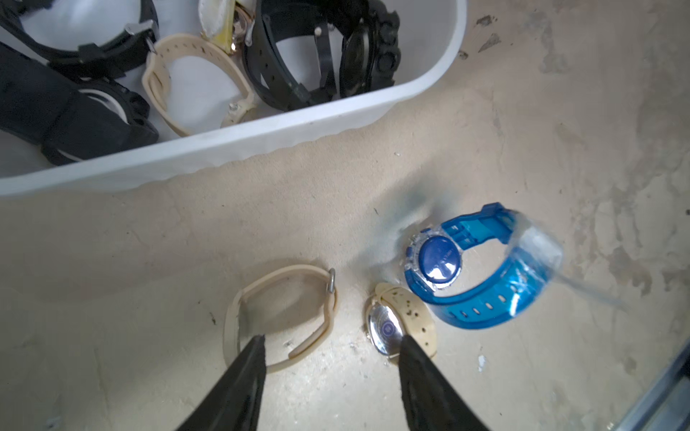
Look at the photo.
For 'the gripper does not have the blue watch at (490, 304) on its ___ side' to be accurate in the camera view, which word goes in the blank, left or right?
left
Would pushing the blue watch at (490, 304) to the left, as seen from the camera, move it toward the cream watch at (180, 45)?
yes
For a loop over y counting down from height-1 in top-left-origin pixel coordinates, which is reached first, the blue watch at (490, 304) or the cream watch at (180, 45)?
the blue watch
